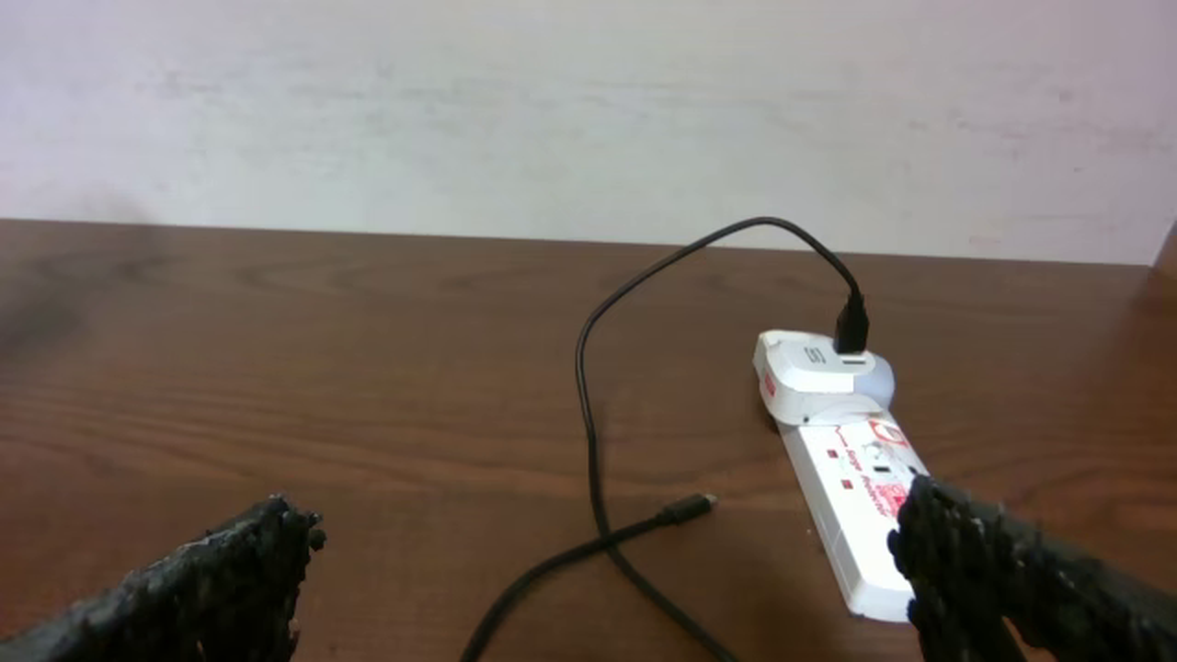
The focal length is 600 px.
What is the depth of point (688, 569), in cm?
27.9
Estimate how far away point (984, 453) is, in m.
0.351
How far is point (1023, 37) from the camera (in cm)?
51.1
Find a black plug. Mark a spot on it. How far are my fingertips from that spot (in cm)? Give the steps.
Where the fingertips would meet: at (581, 547), depth ≈ 9.5 cm
Black plug: at (852, 330), depth ≈ 33.7 cm
Forward = object depth − fingertip depth = 33.7 − 9.5 = 24.2 cm
Right of the fingertips ≈ 15.3 cm
Down from the fingertips ≈ -3.4 cm
Straight-line distance = √(forward² + right² + down²) = √(24.2² + 15.3² + (-3.4)²) = 28.8 cm
